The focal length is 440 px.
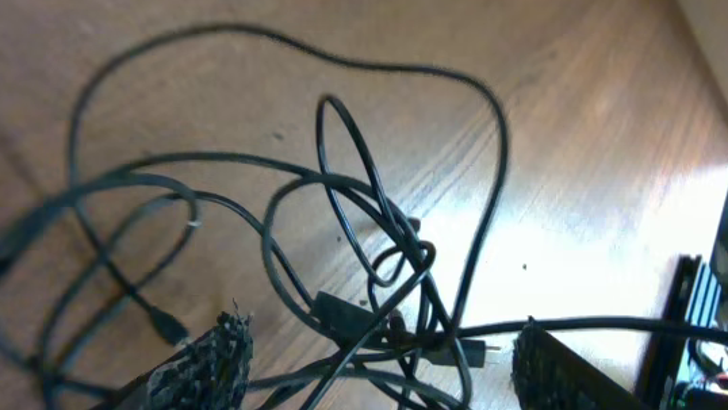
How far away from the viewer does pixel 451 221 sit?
336 mm

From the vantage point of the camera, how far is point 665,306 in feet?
1.598

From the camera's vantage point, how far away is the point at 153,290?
0.747 feet

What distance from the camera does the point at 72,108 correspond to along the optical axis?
0.220 m

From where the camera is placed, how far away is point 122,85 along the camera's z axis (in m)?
0.232

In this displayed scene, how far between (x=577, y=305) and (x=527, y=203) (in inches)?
4.39

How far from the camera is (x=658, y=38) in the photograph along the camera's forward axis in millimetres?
577

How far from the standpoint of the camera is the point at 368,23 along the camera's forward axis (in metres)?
0.320

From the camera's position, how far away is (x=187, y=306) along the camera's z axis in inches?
9.24

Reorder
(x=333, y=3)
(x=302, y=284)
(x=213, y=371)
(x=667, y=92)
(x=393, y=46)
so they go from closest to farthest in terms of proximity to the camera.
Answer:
(x=213, y=371)
(x=302, y=284)
(x=333, y=3)
(x=393, y=46)
(x=667, y=92)

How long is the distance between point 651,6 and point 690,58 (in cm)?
12.0

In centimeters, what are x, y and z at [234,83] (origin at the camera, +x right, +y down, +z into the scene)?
(-7.6, -7.2, 26.3)

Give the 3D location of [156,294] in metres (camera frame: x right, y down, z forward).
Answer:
(-0.104, 0.045, 0.228)

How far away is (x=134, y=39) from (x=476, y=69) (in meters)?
0.261

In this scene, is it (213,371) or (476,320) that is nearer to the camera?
(213,371)

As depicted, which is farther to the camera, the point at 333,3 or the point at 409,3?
the point at 409,3

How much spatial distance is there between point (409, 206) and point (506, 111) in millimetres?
146

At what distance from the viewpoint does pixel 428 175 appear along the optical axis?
1.081ft

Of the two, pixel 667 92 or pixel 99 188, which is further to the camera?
pixel 667 92

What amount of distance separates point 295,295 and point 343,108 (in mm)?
126

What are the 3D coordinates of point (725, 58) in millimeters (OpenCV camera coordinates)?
(572, -231, 647)

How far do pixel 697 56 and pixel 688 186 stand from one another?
0.779 feet

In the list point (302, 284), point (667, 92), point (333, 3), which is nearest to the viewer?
point (302, 284)
